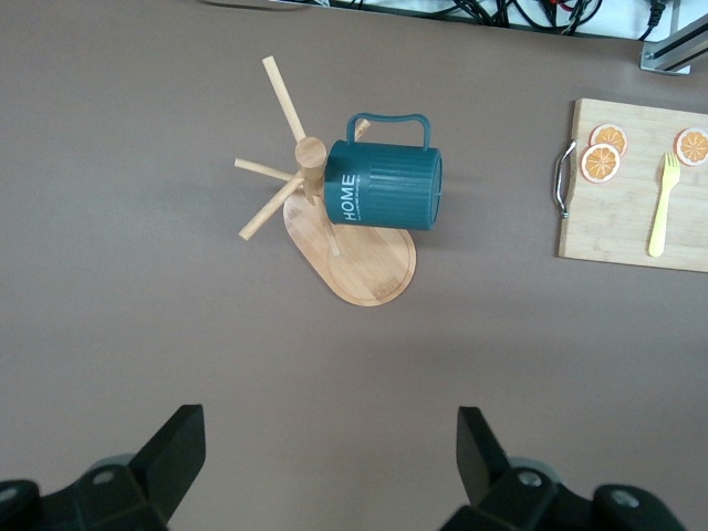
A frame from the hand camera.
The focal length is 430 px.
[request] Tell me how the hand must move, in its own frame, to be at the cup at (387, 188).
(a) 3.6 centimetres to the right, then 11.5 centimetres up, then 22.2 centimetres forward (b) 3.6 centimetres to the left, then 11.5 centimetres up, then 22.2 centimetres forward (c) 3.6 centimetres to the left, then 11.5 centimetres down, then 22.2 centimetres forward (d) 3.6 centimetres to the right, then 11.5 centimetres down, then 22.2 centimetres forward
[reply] (a) 3.6 centimetres to the right, then 11.5 centimetres up, then 22.2 centimetres forward
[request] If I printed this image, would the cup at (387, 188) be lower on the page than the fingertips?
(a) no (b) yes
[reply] (a) no
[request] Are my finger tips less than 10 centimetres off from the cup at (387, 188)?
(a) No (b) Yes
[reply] (a) No
